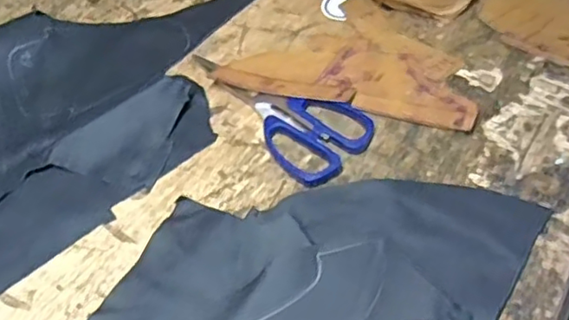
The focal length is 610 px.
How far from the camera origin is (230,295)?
426 millimetres

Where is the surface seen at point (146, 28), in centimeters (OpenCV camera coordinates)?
(-13.5, -13.1, 59.7)

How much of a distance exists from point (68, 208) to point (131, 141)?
2.83 inches

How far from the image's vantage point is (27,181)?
493 mm

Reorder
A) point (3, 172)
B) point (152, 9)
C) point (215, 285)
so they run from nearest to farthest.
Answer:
1. point (215, 285)
2. point (3, 172)
3. point (152, 9)

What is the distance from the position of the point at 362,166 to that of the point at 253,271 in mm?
125

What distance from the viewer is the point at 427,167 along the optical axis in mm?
483

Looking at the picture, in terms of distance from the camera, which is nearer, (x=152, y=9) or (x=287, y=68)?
(x=287, y=68)

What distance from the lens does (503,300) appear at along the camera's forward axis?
0.41 meters

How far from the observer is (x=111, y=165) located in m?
0.50

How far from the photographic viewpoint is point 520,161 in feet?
1.59

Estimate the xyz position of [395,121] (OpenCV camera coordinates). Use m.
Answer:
(0.094, -0.033, 0.513)

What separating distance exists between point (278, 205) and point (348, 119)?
10.4 centimetres

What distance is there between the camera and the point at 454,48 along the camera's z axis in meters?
0.56

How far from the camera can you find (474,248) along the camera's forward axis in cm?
43.6

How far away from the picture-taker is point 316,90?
1.744 ft

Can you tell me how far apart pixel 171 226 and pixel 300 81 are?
6.86 inches

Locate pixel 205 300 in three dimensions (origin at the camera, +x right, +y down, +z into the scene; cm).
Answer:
(-5.3, 9.4, 42.7)

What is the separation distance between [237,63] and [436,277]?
0.853ft

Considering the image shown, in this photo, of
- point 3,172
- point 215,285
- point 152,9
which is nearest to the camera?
point 215,285

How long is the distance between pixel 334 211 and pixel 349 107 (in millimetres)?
100

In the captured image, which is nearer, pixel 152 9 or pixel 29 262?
pixel 29 262
